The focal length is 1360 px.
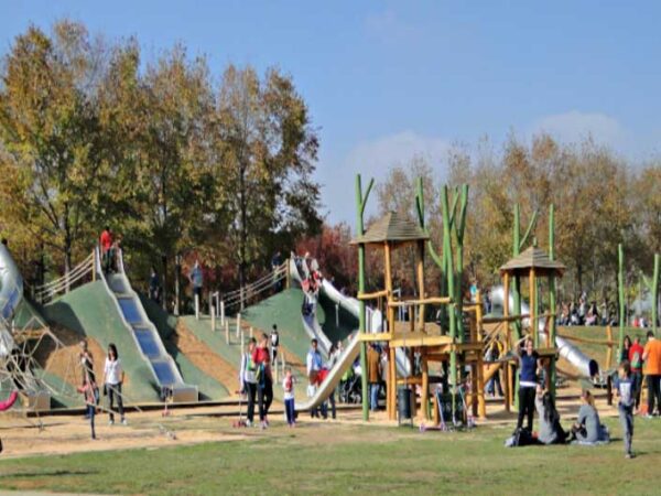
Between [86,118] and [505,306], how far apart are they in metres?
23.4

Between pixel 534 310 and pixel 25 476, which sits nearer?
pixel 25 476

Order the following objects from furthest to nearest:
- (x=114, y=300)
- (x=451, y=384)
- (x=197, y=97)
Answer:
(x=197, y=97)
(x=114, y=300)
(x=451, y=384)

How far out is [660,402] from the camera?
95.3 ft

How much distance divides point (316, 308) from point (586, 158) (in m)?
25.9

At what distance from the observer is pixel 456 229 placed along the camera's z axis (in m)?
30.7

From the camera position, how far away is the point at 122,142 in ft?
175

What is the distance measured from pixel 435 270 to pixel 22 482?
54318 mm

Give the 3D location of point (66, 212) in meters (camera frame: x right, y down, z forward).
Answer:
(-9.95, -1.35, 51.44)

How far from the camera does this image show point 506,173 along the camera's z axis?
69000 mm

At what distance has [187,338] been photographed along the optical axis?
156ft

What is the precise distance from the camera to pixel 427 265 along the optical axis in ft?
226

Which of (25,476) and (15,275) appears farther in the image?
(15,275)

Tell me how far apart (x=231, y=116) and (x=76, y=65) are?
867cm

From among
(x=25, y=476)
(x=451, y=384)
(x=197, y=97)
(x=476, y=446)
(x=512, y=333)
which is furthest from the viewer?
(x=197, y=97)

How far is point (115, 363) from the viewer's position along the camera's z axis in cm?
2866

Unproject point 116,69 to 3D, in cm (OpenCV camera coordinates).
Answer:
(-872, -724, 5553)

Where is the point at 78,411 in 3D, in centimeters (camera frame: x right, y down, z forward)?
(-625, 406, 3384)

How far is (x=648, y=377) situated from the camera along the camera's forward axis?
28.7m

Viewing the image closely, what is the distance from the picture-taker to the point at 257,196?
5944 centimetres

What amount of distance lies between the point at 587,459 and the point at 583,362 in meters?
30.0

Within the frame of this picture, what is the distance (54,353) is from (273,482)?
85.1 feet

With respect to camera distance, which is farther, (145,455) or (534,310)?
(534,310)
